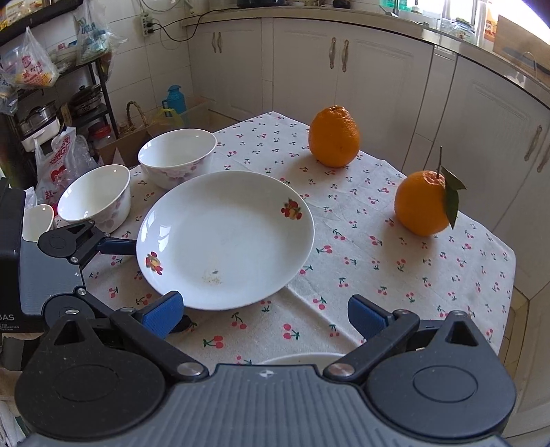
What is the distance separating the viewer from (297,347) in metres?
0.21

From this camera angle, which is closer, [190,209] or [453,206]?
[453,206]

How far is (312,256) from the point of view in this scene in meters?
0.27

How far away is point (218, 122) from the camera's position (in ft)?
5.54

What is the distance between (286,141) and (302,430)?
1.476 feet

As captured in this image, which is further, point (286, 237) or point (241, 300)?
point (286, 237)

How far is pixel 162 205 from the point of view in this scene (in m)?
0.28

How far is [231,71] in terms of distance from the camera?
51.65 inches

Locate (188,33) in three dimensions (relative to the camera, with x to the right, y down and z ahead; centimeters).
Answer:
(-54.3, -141.9, 131.8)

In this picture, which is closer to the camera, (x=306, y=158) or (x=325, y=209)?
(x=325, y=209)

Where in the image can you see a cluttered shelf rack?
(52,103)

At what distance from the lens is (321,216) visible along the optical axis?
1.013ft

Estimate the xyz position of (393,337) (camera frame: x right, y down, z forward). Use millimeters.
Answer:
(40, 32, 69)

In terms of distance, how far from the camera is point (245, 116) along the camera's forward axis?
1.48 meters

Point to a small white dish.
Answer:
(38,222)

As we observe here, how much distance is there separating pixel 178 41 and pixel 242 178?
1759mm

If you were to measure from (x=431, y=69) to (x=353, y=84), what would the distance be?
13.58 inches

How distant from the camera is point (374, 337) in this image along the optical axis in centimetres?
7.1

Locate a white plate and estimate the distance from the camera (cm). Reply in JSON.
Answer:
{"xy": [225, 239], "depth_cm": 28.6}

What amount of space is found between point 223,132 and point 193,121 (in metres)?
1.35
